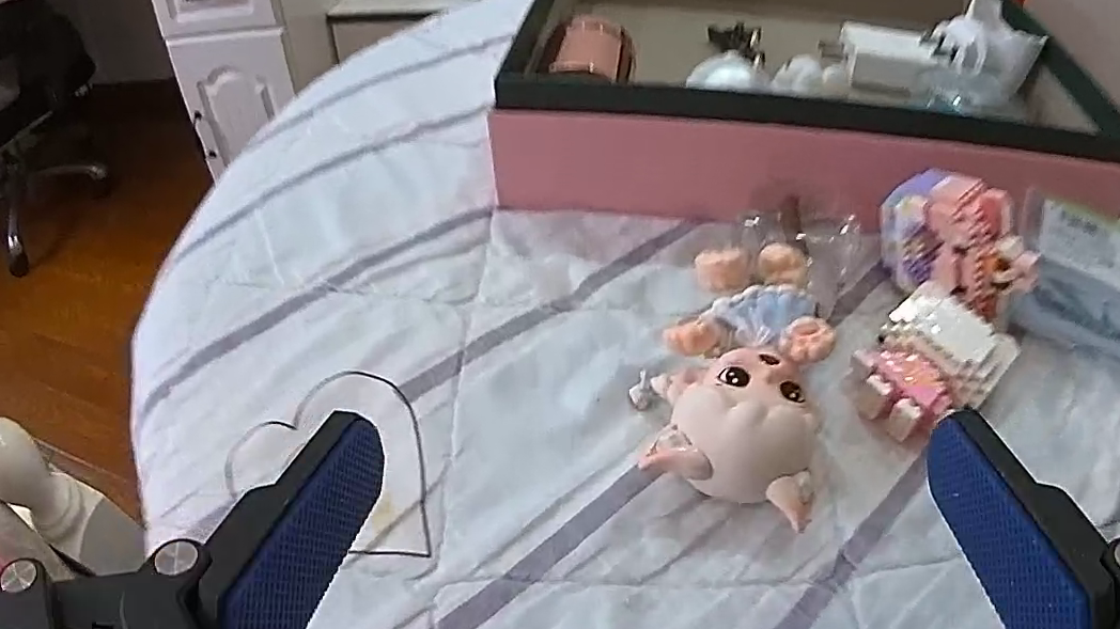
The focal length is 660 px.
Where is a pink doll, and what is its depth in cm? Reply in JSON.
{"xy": [739, 437], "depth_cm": 15.7}
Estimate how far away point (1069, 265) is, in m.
0.206
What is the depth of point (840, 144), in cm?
23.8
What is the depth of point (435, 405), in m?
0.188
